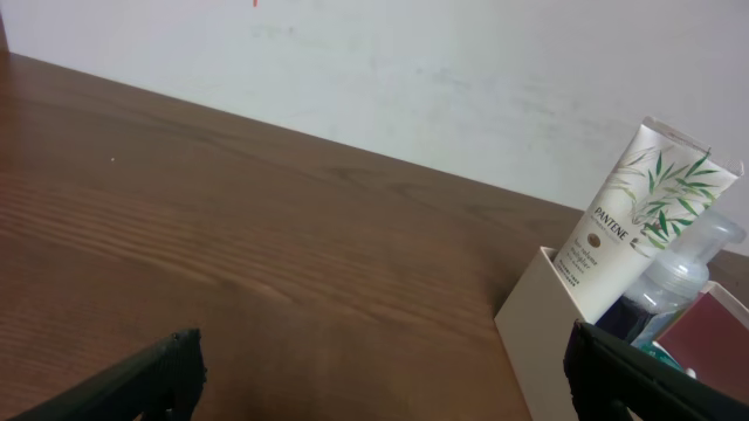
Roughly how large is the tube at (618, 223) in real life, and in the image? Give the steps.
Actual span: about 12.0 cm
Opposite edges: (565, 279), (697, 142)
Span in the image = sqrt((697 - 565)^2 + (279 - 142)^2) = 190 px
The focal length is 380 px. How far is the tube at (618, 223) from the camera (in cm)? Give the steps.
Distance = focal length * actual span / span in the image = 380 * 12.0 / 190 = 24.0 cm
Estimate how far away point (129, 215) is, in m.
0.345
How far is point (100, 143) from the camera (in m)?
0.425
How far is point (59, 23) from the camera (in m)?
0.527
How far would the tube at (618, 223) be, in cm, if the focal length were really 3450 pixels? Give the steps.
Distance = focal length * actual span / span in the image = 3450 * 12.0 / 190 = 217.9 cm
